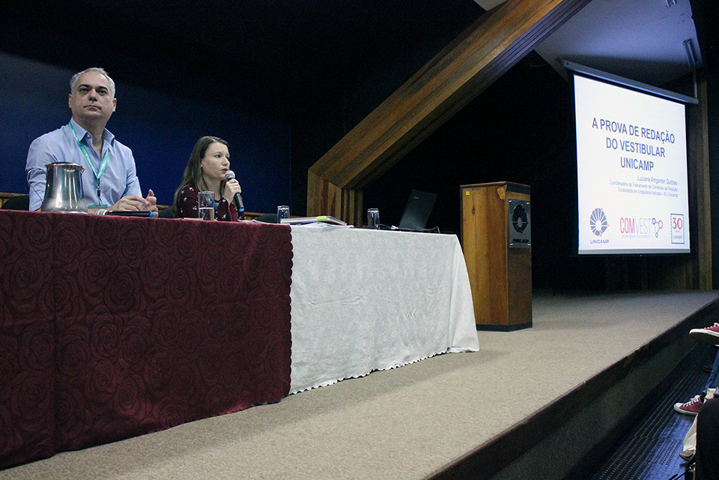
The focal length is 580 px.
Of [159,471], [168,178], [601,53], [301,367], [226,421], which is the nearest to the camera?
[159,471]

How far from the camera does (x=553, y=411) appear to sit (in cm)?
175

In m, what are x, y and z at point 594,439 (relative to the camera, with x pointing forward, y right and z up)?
(2.13, 0.87, -0.73)

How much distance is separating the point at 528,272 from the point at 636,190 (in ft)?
10.0

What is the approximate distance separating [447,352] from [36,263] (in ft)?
6.44

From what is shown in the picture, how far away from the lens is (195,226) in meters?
1.54

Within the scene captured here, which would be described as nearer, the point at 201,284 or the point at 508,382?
the point at 201,284

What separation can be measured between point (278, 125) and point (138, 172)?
159 cm

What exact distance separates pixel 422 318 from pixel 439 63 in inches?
119

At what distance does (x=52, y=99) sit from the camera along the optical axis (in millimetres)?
3703

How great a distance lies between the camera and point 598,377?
2.18 metres

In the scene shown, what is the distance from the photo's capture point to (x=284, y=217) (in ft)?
7.39

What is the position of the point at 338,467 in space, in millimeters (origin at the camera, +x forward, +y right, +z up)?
(1205, -45, -475)

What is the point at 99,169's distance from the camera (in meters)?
2.12

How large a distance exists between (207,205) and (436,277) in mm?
1272

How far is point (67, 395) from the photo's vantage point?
1.26m

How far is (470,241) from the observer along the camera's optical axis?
3.64m

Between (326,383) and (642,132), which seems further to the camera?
(642,132)

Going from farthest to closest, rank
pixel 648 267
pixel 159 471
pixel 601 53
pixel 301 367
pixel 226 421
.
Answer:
pixel 648 267 > pixel 601 53 > pixel 301 367 > pixel 226 421 > pixel 159 471

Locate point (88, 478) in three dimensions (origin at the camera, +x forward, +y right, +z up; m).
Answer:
(1.12, -0.53, -0.46)

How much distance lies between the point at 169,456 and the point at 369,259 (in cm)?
110

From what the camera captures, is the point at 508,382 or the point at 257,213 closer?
the point at 508,382

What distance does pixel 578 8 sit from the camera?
14.3ft
